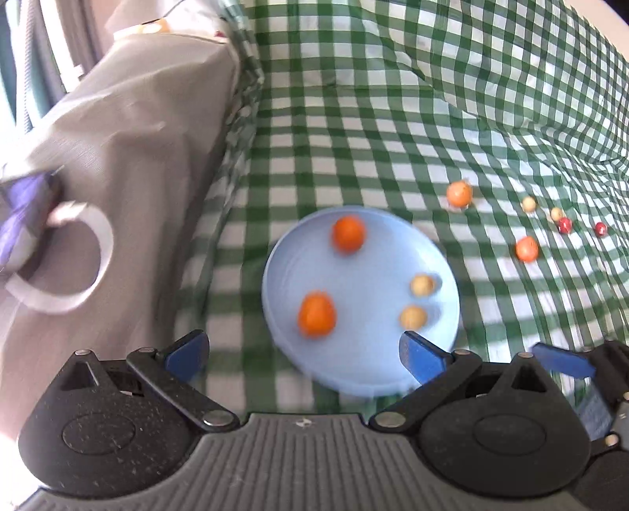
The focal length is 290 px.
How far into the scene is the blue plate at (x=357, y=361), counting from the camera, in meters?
Approximately 0.247 meters.
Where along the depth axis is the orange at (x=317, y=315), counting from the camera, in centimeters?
Its depth is about 24.1 centimeters.
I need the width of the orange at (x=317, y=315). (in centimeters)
Best guess: 3.2 centimeters.
